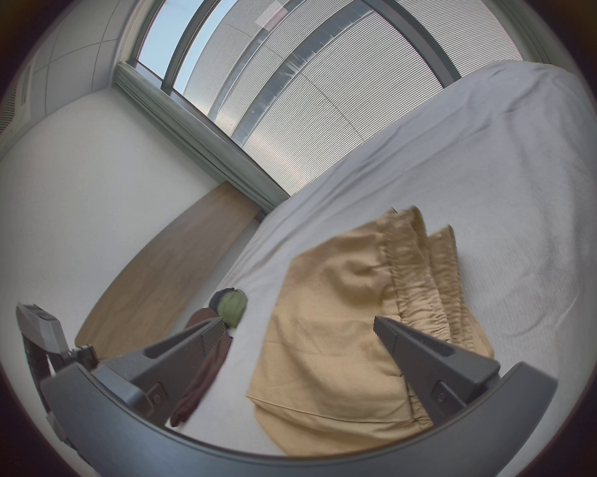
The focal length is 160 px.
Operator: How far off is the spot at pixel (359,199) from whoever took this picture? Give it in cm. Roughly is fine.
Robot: 34 cm
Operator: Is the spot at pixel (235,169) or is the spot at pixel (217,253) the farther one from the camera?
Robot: The spot at pixel (235,169)
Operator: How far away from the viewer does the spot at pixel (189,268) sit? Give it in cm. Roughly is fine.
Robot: 82 cm
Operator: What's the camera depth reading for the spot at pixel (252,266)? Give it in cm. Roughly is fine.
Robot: 60 cm
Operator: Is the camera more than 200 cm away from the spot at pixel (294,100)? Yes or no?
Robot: No
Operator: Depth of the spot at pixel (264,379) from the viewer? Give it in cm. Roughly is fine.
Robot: 14 cm
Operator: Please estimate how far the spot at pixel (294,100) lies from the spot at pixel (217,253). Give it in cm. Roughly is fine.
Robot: 111 cm
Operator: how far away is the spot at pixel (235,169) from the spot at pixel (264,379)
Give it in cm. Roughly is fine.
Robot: 128 cm
